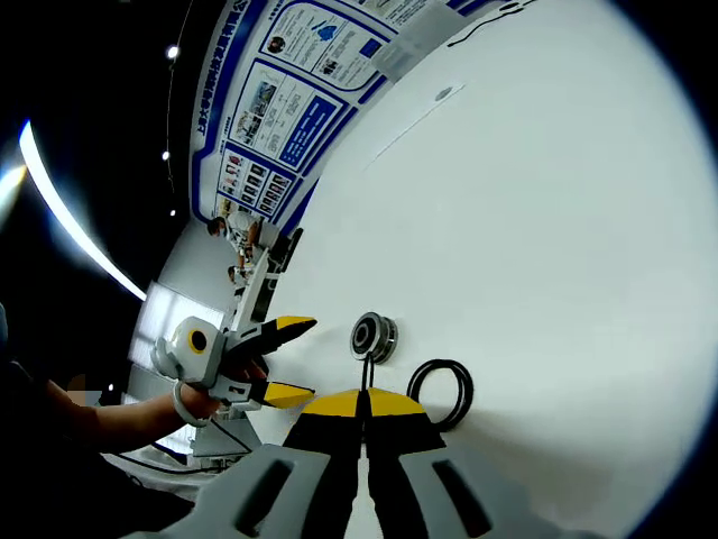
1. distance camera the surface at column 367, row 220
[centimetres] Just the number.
33.6
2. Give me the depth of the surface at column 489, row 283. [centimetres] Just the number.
13.3
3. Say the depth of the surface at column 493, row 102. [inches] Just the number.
7.4
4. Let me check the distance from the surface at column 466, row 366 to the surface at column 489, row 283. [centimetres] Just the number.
5.3
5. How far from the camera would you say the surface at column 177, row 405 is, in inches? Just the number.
7.9
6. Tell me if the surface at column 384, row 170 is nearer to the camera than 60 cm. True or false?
true
